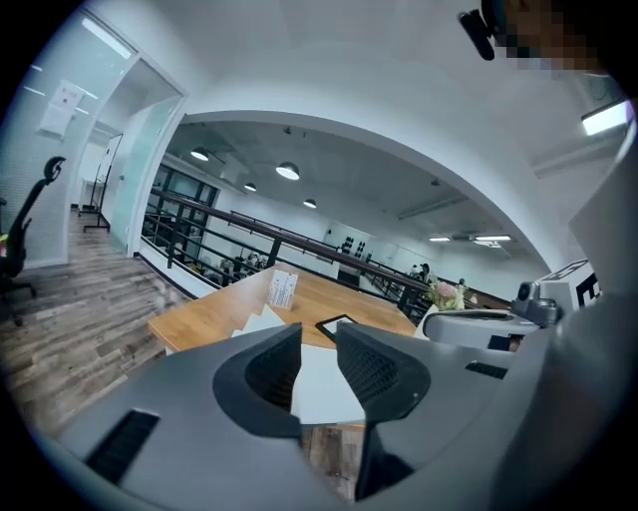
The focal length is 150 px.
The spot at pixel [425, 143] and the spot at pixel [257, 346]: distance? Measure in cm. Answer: approx. 190.8 centimetres
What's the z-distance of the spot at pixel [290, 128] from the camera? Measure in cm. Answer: approx. 278.4 centimetres
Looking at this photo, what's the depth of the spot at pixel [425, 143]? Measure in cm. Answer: approx. 112.7 centimetres
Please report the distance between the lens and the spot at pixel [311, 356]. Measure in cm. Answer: approx. 33.6 centimetres
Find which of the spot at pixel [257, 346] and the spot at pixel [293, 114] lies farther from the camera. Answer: the spot at pixel [293, 114]
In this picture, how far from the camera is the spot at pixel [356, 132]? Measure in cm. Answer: approx. 122.7 centimetres
